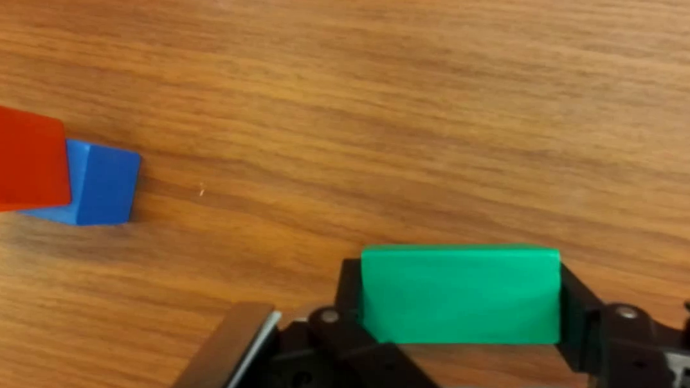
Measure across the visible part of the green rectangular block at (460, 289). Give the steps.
Actual size ≈ 3.2 cm
Opposite edges: (460, 343), (461, 244)
Size in pixels = sqrt((461 - 460)^2 + (343 - 244)^2) = 99 px
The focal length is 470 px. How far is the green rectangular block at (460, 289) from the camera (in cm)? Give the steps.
Distance from the camera = focal length * actual size / size in pixels = 470 * 3.2 / 99 = 15.2 cm
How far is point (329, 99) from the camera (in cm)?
18.4
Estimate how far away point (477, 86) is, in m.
0.176
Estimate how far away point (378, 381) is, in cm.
8.9
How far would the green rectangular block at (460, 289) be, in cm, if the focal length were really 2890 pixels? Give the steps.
Distance from the camera = focal length * actual size / size in pixels = 2890 * 3.2 / 99 = 93.4 cm
